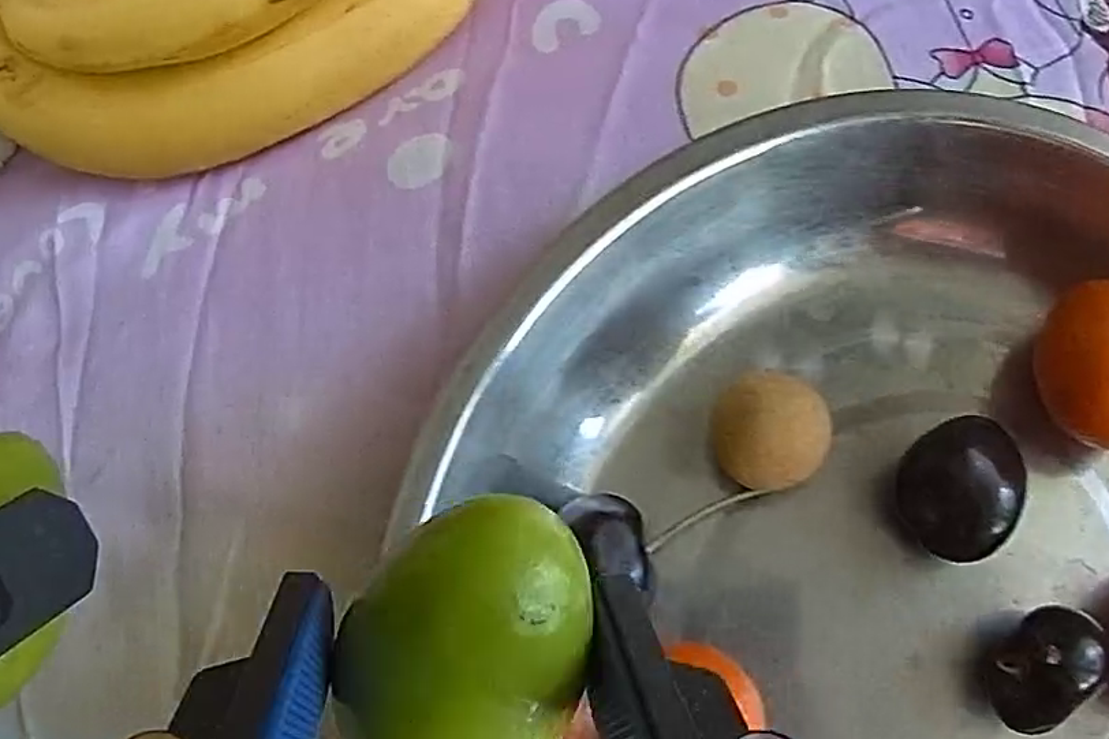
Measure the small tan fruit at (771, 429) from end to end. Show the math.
True size ~ 2.5 cm
Edges: (771, 369), (771, 492)
Size in pixels = 492 - 369 = 123 px
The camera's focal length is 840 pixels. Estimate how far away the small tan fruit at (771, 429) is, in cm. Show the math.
Depth = focal length * true size / size in pixels = 840 * 2.5 / 123 = 17.1 cm
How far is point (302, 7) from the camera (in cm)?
22.4
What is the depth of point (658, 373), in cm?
18.9
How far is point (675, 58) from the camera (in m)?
0.212
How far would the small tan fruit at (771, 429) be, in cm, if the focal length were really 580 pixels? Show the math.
Depth = focal length * true size / size in pixels = 580 * 2.5 / 123 = 11.8 cm
